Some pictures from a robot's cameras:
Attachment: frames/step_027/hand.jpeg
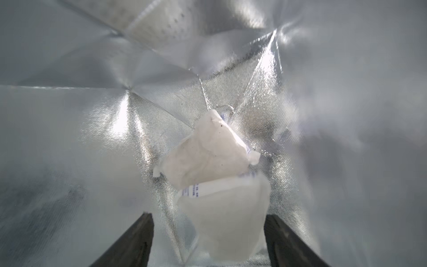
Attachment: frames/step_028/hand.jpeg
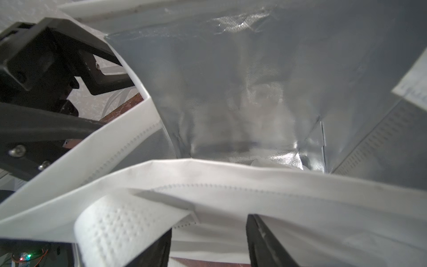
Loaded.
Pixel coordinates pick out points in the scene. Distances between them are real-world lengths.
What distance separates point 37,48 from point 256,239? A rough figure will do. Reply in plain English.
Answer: Measured point to point, point 37,48 and point 256,239 are 0.20 m apart.
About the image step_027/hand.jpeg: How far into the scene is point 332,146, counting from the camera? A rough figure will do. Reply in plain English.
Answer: The estimated depth of point 332,146 from the camera is 0.15 m.
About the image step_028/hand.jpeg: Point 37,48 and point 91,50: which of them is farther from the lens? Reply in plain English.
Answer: Comparing point 91,50 and point 37,48, the more distant object is point 91,50.
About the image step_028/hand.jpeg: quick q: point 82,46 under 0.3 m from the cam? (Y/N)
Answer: Y
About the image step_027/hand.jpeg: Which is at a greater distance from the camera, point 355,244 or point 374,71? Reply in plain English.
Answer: Comparing how far point 355,244 and point 374,71 are from the camera, the farther is point 355,244.
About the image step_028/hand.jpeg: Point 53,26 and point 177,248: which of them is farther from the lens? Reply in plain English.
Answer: Measured from the camera, the farther of point 53,26 and point 177,248 is point 177,248.
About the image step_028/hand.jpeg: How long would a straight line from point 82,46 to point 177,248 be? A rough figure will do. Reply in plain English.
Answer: As the crow flies, point 82,46 to point 177,248 is 0.25 m.
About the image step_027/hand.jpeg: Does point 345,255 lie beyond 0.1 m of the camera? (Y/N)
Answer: Y
